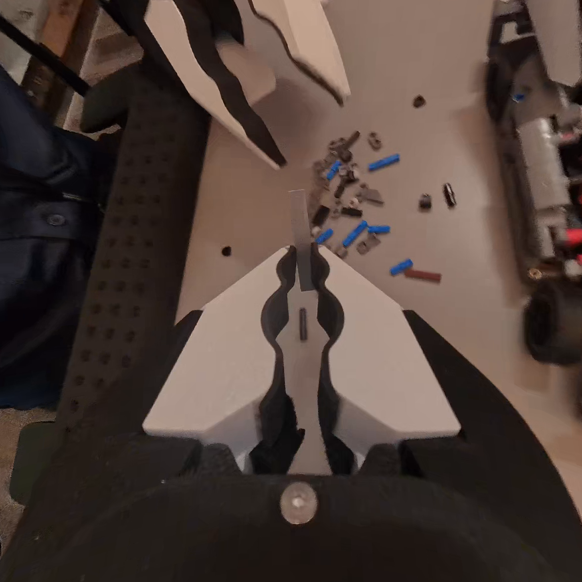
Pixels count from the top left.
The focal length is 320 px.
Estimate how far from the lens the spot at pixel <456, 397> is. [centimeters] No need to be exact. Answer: Depth: 7 cm.
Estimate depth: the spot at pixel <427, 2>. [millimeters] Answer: Somewhere near 259 mm.
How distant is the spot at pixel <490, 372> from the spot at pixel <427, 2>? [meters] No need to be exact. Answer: About 0.30 m apart.
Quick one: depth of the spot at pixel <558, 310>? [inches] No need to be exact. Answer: Somewhere near 6 in.
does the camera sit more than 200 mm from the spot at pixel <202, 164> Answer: yes
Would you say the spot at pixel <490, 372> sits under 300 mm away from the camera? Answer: yes
